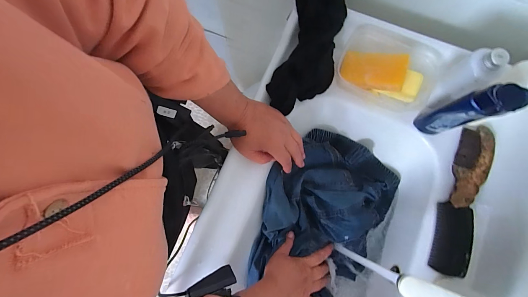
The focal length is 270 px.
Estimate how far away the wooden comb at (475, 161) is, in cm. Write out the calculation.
Opposite edges: (482, 125), (459, 208)
True size ≈ 14.5 cm
Size in the image = sqrt((482 - 459)^2 + (208 - 125)^2) = 86 px
Distance = focal length * true size / size in the image = 270 * 14.5 / 86 = 45.5 cm
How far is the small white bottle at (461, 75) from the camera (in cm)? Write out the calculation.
Opposite edges: (423, 110), (509, 54)
True size ≈ 15.5 cm
Size in the image = sqrt((509 - 423)^2 + (110 - 54)^2) = 103 px
Distance = focal length * true size / size in the image = 270 * 15.5 / 103 = 40.6 cm
